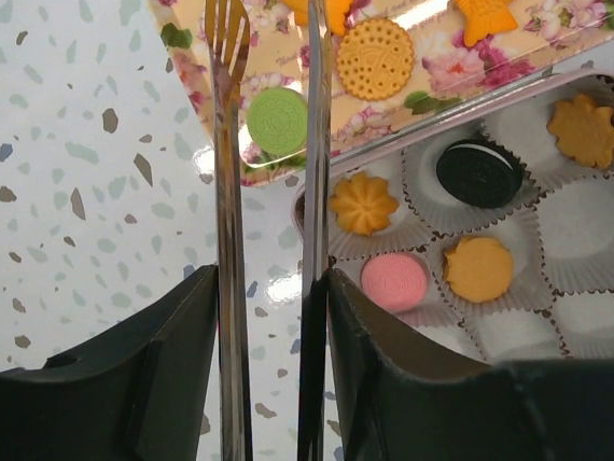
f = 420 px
If this photo were printed mirror-reversed across a two-page spread, which page would the floral tray at column 573, row 9 be on, right or left?
left
If we keep only the pixel columns to the left of the flower-shaped orange cookie at column 583, row 129's center, is the black sandwich cookie at column 477, row 170's center kept?
yes
If a text caption were centered exactly between the black sandwich cookie at column 477, row 170 and the flower-shaped orange cookie at column 583, row 129, on which side of the caption would the black sandwich cookie at column 477, row 170 be: left or right?
left
After a top-bottom mirror of this image, would the part of the floral tray at column 573, row 9 sit in the left or right half?
right
